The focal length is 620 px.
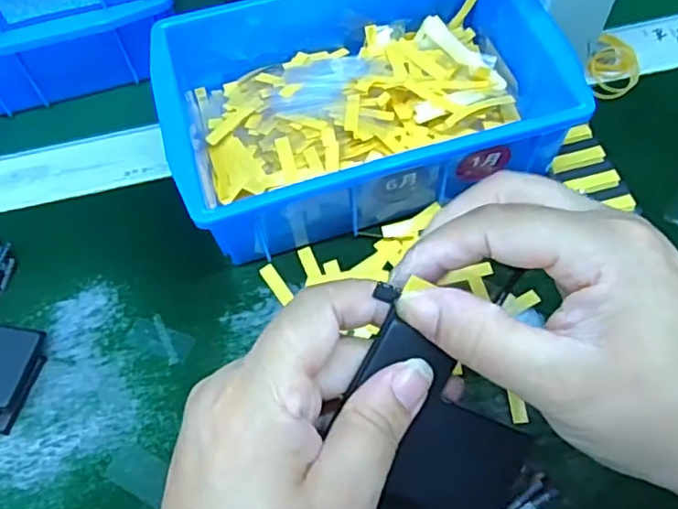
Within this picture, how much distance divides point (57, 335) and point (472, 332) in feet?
0.73

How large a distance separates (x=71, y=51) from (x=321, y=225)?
183mm

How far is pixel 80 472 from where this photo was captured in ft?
0.93

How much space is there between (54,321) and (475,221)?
0.23 metres

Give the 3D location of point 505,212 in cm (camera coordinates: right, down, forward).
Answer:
(5.1, -1.3, 18.9)

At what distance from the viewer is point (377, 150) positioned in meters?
0.33

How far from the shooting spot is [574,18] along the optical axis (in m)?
0.32

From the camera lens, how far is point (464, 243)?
0.19 meters

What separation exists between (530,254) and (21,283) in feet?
0.88

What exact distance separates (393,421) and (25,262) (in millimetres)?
236

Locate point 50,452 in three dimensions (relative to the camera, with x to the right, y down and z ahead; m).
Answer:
(-0.130, 0.088, 0.288)

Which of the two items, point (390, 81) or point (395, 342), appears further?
point (390, 81)

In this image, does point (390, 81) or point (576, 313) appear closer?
point (576, 313)

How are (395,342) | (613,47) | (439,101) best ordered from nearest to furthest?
1. (395,342)
2. (439,101)
3. (613,47)

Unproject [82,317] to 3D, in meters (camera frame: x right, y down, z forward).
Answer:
(-0.130, 0.031, 0.319)

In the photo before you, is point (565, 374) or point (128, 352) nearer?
point (565, 374)

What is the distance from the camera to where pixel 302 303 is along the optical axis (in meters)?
0.19

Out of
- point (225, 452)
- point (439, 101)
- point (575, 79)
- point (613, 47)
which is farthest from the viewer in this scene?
point (613, 47)

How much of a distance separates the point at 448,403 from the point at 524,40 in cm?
20.4

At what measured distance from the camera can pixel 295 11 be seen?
0.35 m

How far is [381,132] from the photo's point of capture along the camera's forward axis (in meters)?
0.33

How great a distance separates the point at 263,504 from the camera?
16.2cm

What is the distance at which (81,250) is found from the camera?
1.109 ft
